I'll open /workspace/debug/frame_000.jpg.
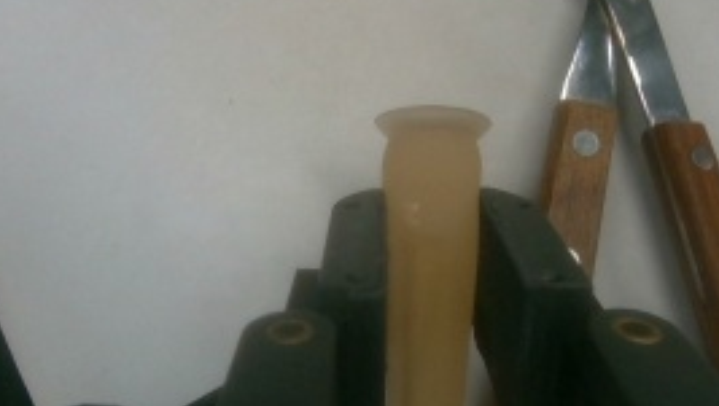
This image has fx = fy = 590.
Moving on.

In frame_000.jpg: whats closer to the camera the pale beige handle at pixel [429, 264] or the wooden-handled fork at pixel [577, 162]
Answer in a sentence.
Of the wooden-handled fork at pixel [577, 162] and the pale beige handle at pixel [429, 264], the one nearer the lens is the pale beige handle.
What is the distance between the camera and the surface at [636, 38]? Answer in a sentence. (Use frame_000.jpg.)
The image puts the surface at [636, 38] at a depth of 137mm.
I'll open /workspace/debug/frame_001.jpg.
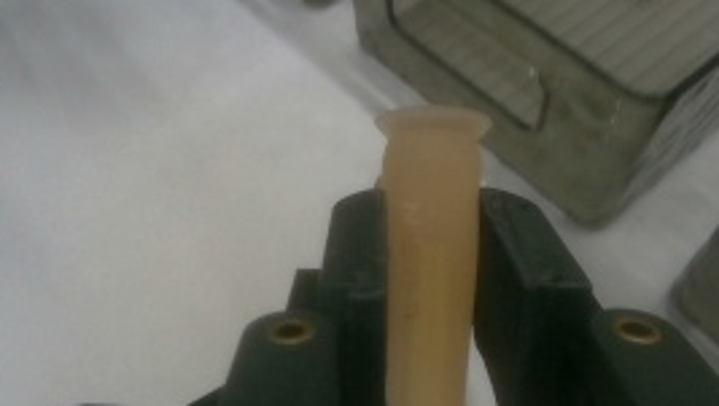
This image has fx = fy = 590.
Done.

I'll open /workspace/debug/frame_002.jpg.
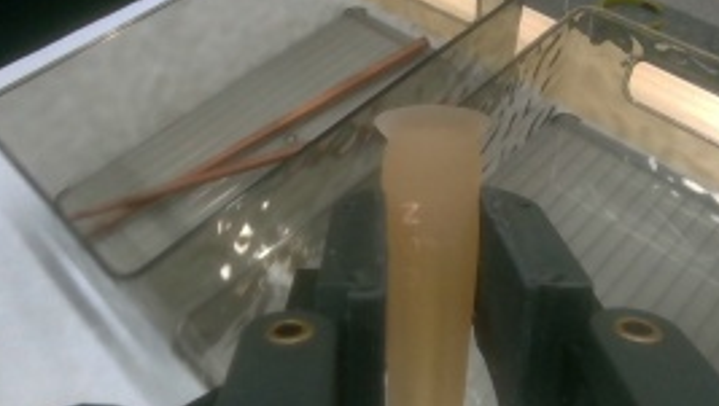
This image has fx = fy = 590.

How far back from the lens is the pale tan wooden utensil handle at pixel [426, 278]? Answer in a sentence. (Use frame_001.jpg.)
In camera coordinates, the pale tan wooden utensil handle at pixel [426, 278] has a depth of 81mm.
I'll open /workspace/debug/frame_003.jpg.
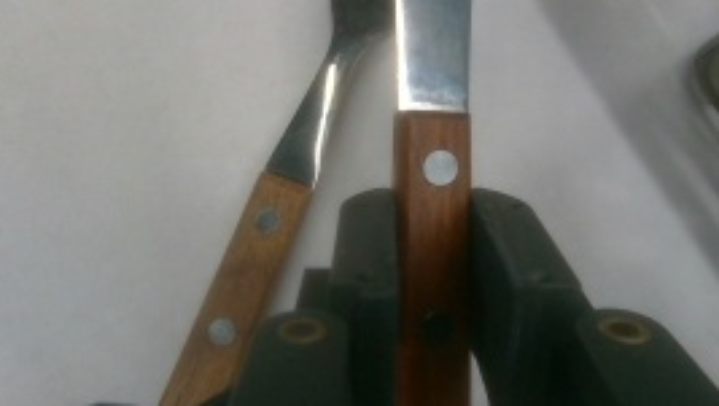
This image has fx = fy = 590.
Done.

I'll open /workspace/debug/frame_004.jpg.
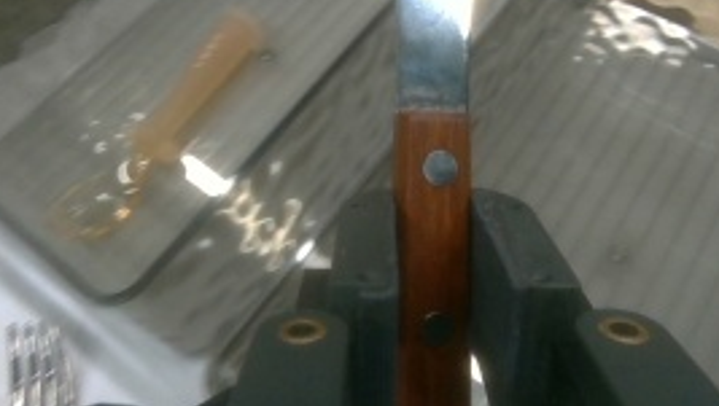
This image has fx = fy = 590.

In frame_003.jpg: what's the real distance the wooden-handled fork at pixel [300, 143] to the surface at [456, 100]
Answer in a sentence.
The wooden-handled fork at pixel [300, 143] and the surface at [456, 100] are 65mm apart.
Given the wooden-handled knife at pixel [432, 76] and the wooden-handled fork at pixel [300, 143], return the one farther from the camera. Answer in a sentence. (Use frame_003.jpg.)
Between the wooden-handled fork at pixel [300, 143] and the wooden-handled knife at pixel [432, 76], the one that lies farther from the camera is the wooden-handled fork.
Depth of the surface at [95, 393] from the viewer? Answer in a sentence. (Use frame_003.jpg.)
The image puts the surface at [95, 393] at a depth of 145mm.
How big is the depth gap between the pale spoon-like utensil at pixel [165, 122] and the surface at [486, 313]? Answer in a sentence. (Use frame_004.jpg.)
Relative to the camera, the pale spoon-like utensil at pixel [165, 122] is deeper than the surface at [486, 313] by 181mm.
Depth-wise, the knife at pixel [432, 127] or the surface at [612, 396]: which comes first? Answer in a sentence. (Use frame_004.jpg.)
Of the surface at [612, 396] and the knife at pixel [432, 127], the one nearer the lens is the surface at [612, 396].
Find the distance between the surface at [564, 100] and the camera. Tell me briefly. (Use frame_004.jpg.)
The surface at [564, 100] sits 267mm from the camera.
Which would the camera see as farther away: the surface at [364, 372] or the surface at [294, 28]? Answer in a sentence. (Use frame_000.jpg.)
Seen from the camera, of the surface at [364, 372] and the surface at [294, 28] the further one is the surface at [294, 28].
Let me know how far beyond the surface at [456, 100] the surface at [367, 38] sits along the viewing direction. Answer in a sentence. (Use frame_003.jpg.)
The depth gap between the surface at [456, 100] and the farther surface at [367, 38] is 63mm.
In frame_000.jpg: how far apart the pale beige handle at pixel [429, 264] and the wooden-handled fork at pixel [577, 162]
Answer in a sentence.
In the real scene, the pale beige handle at pixel [429, 264] and the wooden-handled fork at pixel [577, 162] are separated by 61mm, point to point.
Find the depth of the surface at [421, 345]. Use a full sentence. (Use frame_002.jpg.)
The camera's distance to the surface at [421, 345] comes out to 81mm.
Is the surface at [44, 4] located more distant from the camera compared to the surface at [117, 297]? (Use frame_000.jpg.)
Yep
